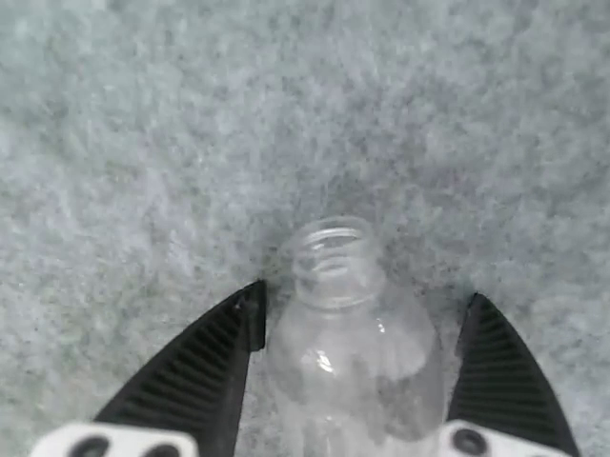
> depth of pixel (455, 31)
Answer in millimeters. No need to be exact. Format: JSON
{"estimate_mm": 97}
> So how far away from us is pixel (293, 296) in this picture (millimeters)? No need to be exact. Format: JSON
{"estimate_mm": 114}
> Give me the range from the camera to pixel (226, 22). Answer in millimeters. No need to be exact. Format: JSON
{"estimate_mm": 96}
> Pixel (107, 376) is less than 200 millimeters from camera, true? Format: JSON
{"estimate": true}
> distance from pixel (107, 376) to pixel (505, 74) (millimeters)? No need to be exact. Format: JSON
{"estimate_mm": 138}
> From where this photo was taken, how far away is pixel (512, 192) (millimeters)? No need to be exact. Format: JSON
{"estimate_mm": 111}
> ok so pixel (505, 74) and pixel (293, 424), which one is further away from the camera in this shot
Format: JSON
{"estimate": "pixel (293, 424)"}
